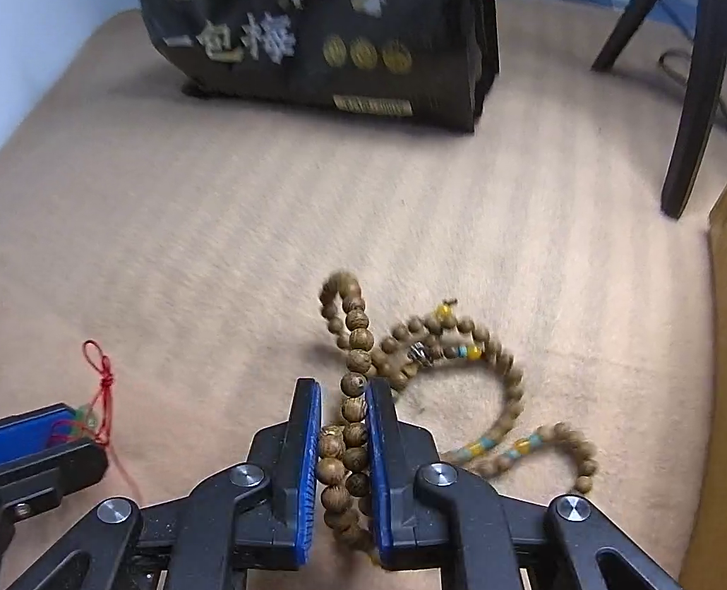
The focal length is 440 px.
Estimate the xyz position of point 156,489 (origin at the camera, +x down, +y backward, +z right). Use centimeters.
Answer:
(8.3, -15.5, -8.6)

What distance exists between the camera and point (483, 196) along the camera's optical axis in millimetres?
202

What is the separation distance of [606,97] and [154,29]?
317 mm

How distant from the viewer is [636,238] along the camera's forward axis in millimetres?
177

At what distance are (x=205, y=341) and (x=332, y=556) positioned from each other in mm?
107

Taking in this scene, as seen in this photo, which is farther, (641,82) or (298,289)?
(641,82)

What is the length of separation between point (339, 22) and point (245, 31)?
6.9cm

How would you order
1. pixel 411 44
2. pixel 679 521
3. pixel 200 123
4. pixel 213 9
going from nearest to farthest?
pixel 679 521 → pixel 411 44 → pixel 213 9 → pixel 200 123

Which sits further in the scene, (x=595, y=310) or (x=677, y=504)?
(x=595, y=310)

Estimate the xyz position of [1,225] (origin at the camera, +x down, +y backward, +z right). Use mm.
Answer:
(-55, -266, -302)

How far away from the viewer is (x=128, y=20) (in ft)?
1.325

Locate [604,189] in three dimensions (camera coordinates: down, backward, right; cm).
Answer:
(-5.3, -19.4, 12.4)

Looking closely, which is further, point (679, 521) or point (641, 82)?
point (641, 82)

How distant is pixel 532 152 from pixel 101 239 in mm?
257

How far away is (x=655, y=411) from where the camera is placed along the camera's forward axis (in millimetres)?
139

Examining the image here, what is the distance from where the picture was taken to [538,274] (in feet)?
0.580

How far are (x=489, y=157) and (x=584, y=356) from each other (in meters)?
0.114

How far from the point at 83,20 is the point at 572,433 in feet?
2.084

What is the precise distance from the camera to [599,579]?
0.050m

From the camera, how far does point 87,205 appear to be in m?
0.251

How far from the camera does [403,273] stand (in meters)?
0.188

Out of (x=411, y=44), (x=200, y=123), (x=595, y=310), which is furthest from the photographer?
(x=200, y=123)

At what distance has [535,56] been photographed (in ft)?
0.841
